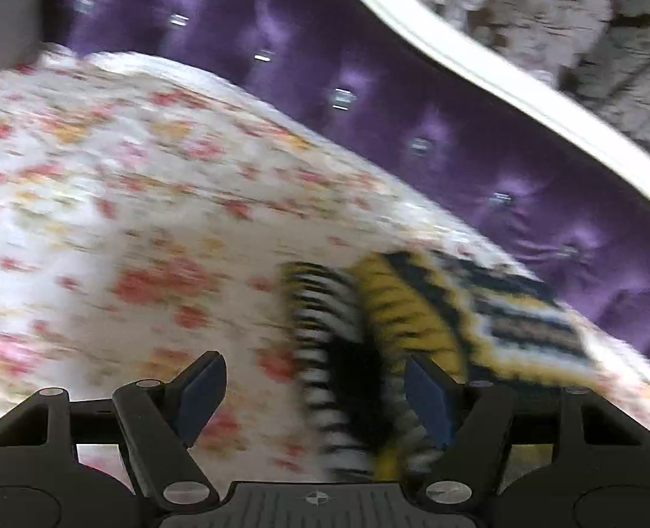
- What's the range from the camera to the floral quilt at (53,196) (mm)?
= 215
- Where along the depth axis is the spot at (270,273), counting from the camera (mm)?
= 261
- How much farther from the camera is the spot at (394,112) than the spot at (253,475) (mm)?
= 230
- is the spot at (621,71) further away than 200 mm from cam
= Yes.
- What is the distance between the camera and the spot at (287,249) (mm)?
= 283
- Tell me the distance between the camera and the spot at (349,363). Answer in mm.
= 215
